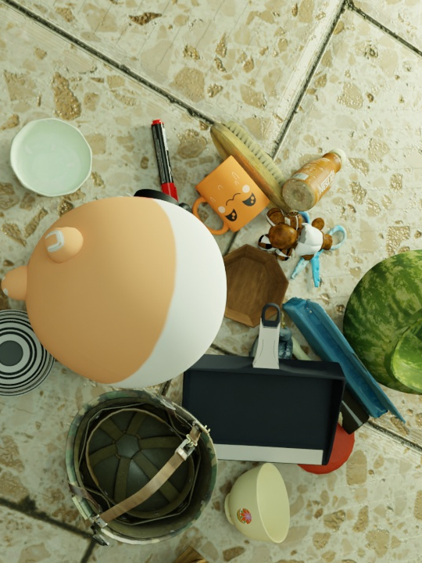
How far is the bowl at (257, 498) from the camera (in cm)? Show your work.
Endpoints: (263, 463), (263, 541)
True size ≈ 12.0 cm
Size in the image = 541 − 463 = 78 px
Focal length ≈ 720 px
Depth = focal length × true size / size in the image = 720 × 12.0 / 78 = 110.8 cm
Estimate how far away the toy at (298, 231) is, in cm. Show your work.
Endpoints: (268, 221), (340, 240)
True size ≈ 12.2 cm
Size in the image = √((340 − 268)² + (240 − 221)²) = 74 px
Depth = focal length × true size / size in the image = 720 × 12.2 / 74 = 118.7 cm
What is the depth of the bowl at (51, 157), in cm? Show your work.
Endpoints: (9, 157), (92, 157)
True size ≈ 12.3 cm
Size in the image = 92 − 9 = 83 px
Depth = focal length × true size / size in the image = 720 × 12.3 / 83 = 106.7 cm
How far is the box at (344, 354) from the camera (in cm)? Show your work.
Endpoints: (294, 297), (382, 414)
True size ≈ 23.1 cm
Size in the image = √((382 − 294)² + (414 − 297)²) = 146 px
Depth = focal length × true size / size in the image = 720 × 23.1 / 146 = 113.9 cm
